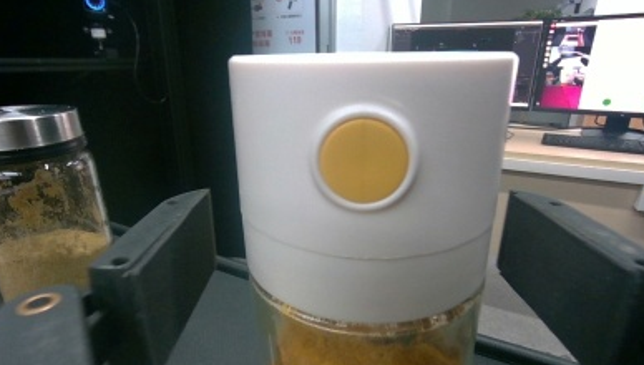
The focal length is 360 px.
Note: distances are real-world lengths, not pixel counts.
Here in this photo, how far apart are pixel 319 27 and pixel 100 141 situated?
2.906 ft

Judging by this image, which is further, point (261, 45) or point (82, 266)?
point (261, 45)

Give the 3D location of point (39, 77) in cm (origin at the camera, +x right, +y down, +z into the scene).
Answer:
(-84.0, -31.3, 107.1)

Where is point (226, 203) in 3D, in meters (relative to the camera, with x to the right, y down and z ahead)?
(-0.411, 0.090, 1.561)

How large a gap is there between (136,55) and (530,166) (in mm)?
1443

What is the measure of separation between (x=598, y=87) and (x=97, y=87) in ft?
5.979

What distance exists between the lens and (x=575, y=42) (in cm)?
135.2

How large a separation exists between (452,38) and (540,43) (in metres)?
0.333

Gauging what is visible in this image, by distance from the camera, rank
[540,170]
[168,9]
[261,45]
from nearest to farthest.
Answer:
[540,170] → [168,9] → [261,45]

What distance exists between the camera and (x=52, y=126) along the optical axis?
168mm

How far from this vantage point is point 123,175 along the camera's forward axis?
4.503 ft

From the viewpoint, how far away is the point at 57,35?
1103 millimetres

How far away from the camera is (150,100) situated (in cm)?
140.6

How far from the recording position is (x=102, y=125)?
126.5 centimetres

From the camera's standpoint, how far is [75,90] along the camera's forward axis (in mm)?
1168

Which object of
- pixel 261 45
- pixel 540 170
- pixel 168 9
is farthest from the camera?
pixel 261 45

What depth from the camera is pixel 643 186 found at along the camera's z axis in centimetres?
109.3

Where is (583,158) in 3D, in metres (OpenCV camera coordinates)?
(0.855, -0.079, 1.166)

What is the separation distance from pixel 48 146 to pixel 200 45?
136.5 centimetres

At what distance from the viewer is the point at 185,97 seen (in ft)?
4.729

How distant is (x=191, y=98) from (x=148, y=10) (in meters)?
0.338

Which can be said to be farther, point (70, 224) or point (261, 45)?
point (261, 45)

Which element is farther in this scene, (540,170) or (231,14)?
(231,14)
